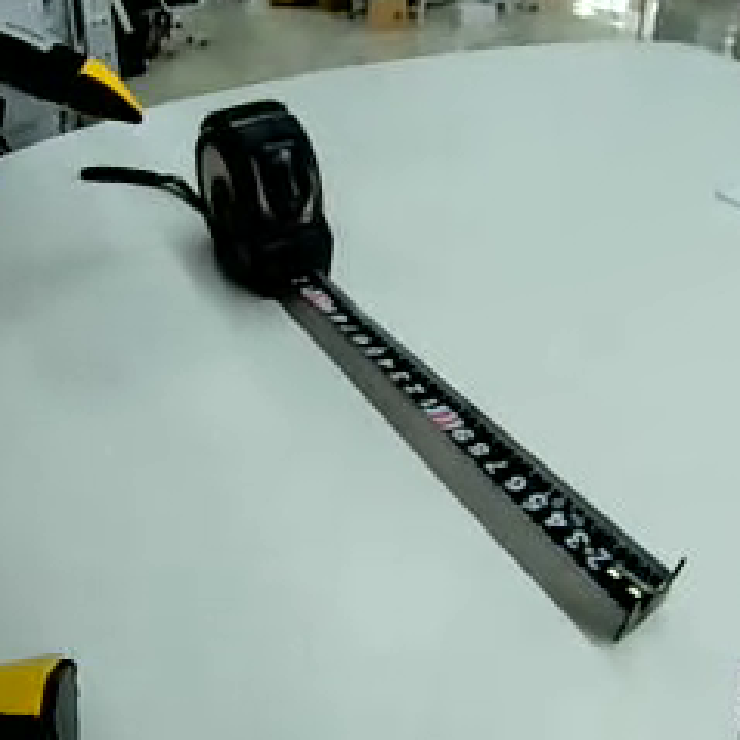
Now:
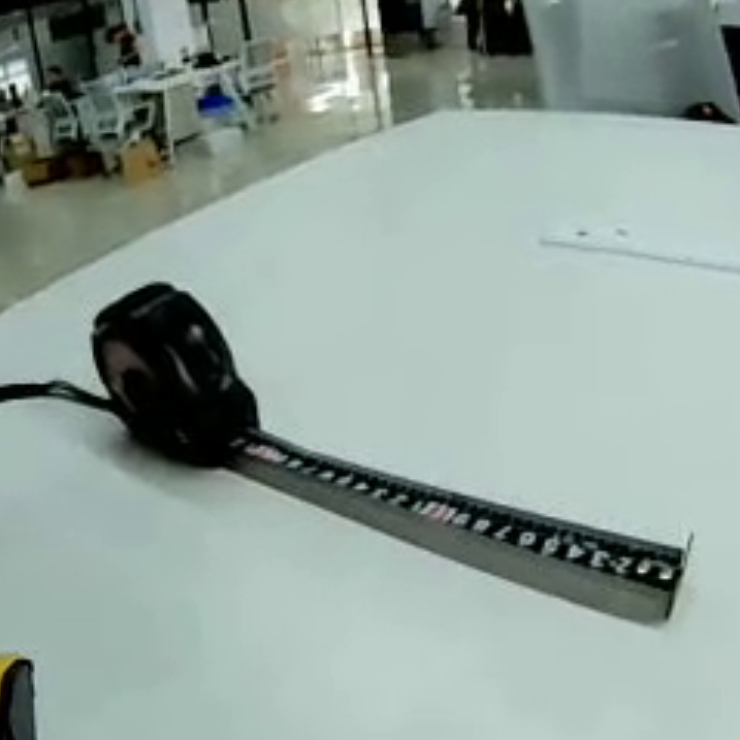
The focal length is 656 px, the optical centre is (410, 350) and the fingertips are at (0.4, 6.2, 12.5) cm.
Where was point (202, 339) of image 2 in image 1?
[289, 163]
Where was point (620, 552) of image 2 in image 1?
[603, 543]
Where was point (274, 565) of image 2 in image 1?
[268, 408]
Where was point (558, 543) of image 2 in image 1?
[545, 503]
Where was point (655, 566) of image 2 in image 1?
[629, 576]
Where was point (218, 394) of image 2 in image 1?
[293, 225]
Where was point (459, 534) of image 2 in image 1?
[453, 451]
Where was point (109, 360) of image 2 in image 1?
[205, 163]
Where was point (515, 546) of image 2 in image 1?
[500, 487]
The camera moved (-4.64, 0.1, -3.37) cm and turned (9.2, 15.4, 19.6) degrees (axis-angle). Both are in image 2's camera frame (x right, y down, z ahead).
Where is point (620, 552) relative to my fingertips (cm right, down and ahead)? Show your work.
Same point in image 1: (603, 543)
Lens distortion: large, but it mostly cancels out here
With the camera's turn undone = (603, 543) rotated by (-9.2, -15.4, -19.6) degrees = (500, 600)
Disparity in x = 500 - 620 = -120 px
Pixels from centre = 500 - 410 = 90 px
Depth = (focal length · move right - pixels from centre · move ahead) / disparity = (656 · (-4.64) - 90 · (-3.37)) / (-120) = (-3043.84 - (-303.3)) / (-120) = -2740.54 / (-120) = 22.8 cm
Right of the camera ≈ 7.8 cm
Down from the camera ≈ 7.6 cm
Offset = (right, down, depth) - fingertips = (7.8, 7.6, 22.8) - (0.4, 6.2, 12.5) = (7.4, 1.4, 10.3) cm
If I closed now, would that point be between the fingertips? no
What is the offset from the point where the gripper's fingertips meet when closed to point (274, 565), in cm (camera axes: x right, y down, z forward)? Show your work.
Same point in image 1: (268, 408)
Lens distortion: small
With the camera's turn undone = (268, 408) rotated by (-9.2, -15.4, -19.6) degrees = (114, 610)
Disparity in x = 114 - 274 = -160 px
Pixels from centre = 114 - 410 = -296 px
Depth = (focal length · move right - pixels from centre · move ahead) / disparity = (656 · (-4.64) - (-296) · (-3.37)) / (-160) = (-3043.84 - 997.52) / (-160) = -4041.36 / (-160) = 25.3 cm
Right of the camera ≈ -5.5 cm
Down from the camera ≈ 8.7 cm
Offset = (right, down, depth) - fingertips = (-5.5, 8.7, 25.3) - (0.4, 6.2, 12.5) = (-5.9, 2.5, 12.8) cm
If I closed now, would that point be between the fingertips? no
